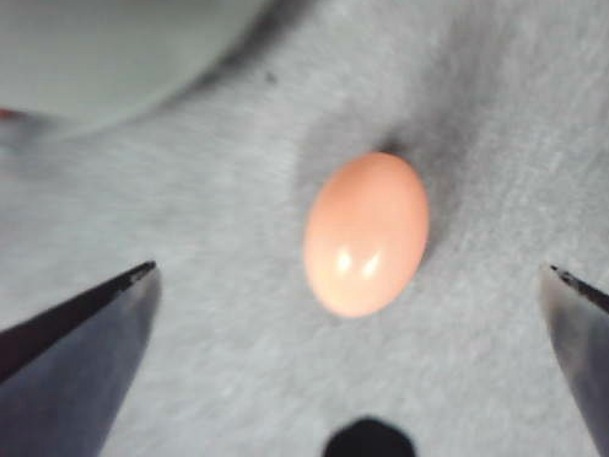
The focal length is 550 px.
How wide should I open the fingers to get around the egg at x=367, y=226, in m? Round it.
0.04 m, roughly.
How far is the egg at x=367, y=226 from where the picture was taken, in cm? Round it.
It's about 19 cm away.
